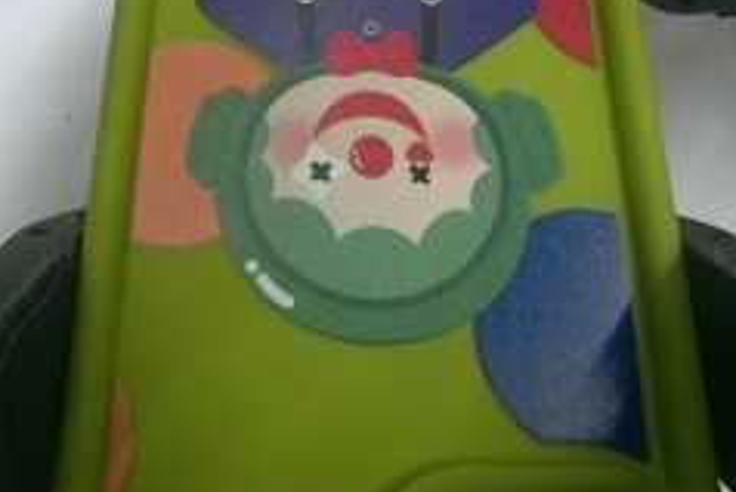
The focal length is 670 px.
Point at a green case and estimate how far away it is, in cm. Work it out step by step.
Position in the image: (385, 388)
Opposite edges: (91, 204), (672, 204)
Apparent size = 672 − 91 = 581 px
Physical size ≈ 6.7 cm
Distance from the camera = focal length × physical size ÷ apparent size = 670 × 6.7 ÷ 581 = 7.7 cm
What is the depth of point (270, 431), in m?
0.071
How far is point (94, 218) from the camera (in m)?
0.079
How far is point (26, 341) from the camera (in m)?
0.066
